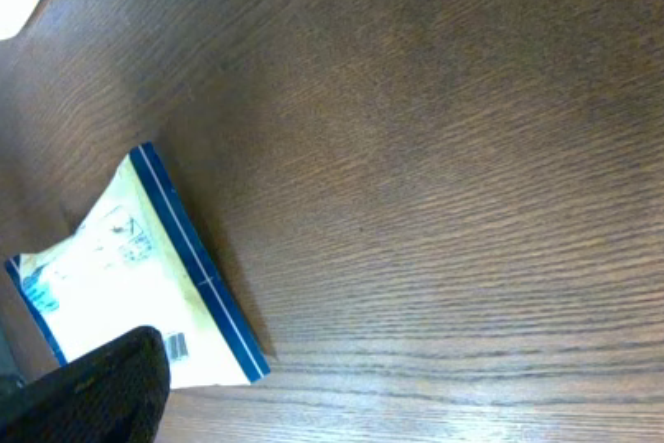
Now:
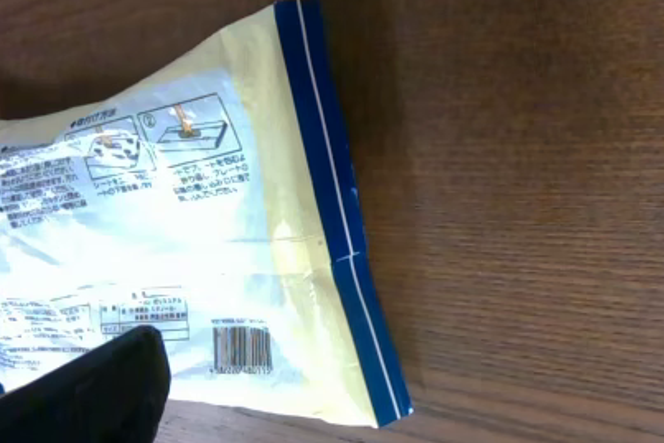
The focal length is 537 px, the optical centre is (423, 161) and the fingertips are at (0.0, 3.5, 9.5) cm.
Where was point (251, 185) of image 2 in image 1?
[151, 250]
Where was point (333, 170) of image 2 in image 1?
[183, 232]
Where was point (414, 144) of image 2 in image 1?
[221, 206]
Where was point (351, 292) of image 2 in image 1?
[215, 302]
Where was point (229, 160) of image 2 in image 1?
[140, 239]
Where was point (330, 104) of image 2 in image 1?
[171, 195]
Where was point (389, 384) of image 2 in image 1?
[251, 356]
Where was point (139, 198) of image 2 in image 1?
[112, 271]
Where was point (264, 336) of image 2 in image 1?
[182, 337]
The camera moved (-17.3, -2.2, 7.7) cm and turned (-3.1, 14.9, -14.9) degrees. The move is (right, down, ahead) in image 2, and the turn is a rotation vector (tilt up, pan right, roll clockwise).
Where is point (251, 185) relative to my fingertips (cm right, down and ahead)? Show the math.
Same point in image 1: (151, 250)
Lens distortion: small
Corrected for the turn = (151, 250) rotated by (3.1, -14.9, 14.9) degrees = (-67, 128)
Parallax in x = -67 - 251 = -318 px
Pixels from centre = -67 - 423 = -490 px
Depth = (focal length × move right - pixels from centre × move ahead) / parallax = (537 × (-17.3) - (-490) × 7.7) / (-318) = (-9290.1 - (-3773)) / (-318) = -5517.1 / (-318) = 17.3 cm
Right of the camera = (x - centre x) × depth / focal length = (251 - 423) × 17.3 / 537 = -5.5 cm
Down from the camera = (y - centre y) × depth / focal length = (185 - 161) × 17.3 / 537 = 0.8 cm
Offset = (right, down, depth) - fingertips = (-5.5, 0.8, 17.3) - (0.0, 3.5, 9.5) = (-5.5, -2.7, 7.8) cm
If I closed now, would that point be between the fingertips? no
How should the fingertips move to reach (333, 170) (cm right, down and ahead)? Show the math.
Same point in image 1: (183, 232)
Lens distortion: small
Corrected for the turn = (183, 232) rotated by (3.1, -14.9, 14.9) degrees = (-18, 117)
Parallax in x = -18 - 333 = -351 px
Pixels from centre = -18 - 423 = -441 px
Depth = (focal length × move right - pixels from centre × move ahead) / parallax = (537 × (-17.3) - (-441) × 7.7) / (-351) = (-9290.1 - (-3395.7)) / (-351) = -5894.4 / (-351) = 16.8 cm
Right of the camera = (x - centre x) × depth / focal length = (333 - 423) × 16.8 / 537 = -2.8 cm
Down from the camera = (y - centre y) × depth / focal length = (170 - 161) × 16.8 / 537 = 0.3 cm
Offset = (right, down, depth) - fingertips = (-2.8, 0.3, 16.8) - (0.0, 3.5, 9.5) = (-2.8, -3.2, 7.3) cm
If I closed now, would that point be between the fingertips? no
